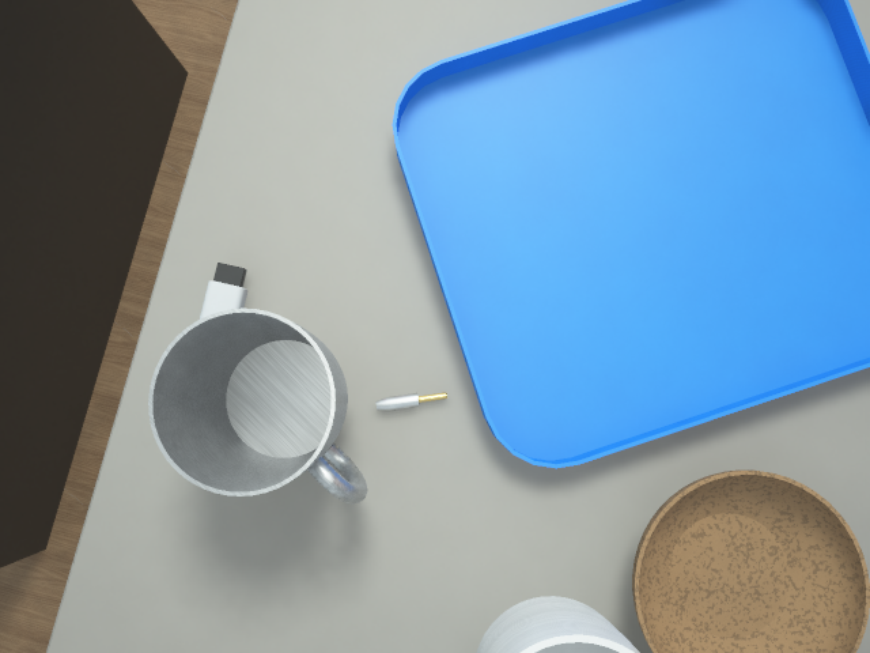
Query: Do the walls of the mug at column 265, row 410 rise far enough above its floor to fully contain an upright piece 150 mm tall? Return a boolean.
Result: False
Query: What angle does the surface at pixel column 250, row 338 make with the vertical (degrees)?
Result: Approximately 7°
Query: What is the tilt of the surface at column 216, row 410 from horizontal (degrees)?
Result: Approximately 82°
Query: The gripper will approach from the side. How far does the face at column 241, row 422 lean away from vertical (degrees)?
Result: Approximately 89°
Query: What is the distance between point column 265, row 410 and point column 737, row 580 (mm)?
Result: Approximately 304 mm
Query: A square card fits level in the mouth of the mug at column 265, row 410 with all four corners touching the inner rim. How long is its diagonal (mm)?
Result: Approximately 85 mm
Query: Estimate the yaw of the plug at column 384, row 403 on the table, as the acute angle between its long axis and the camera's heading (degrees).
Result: Approximately 81°
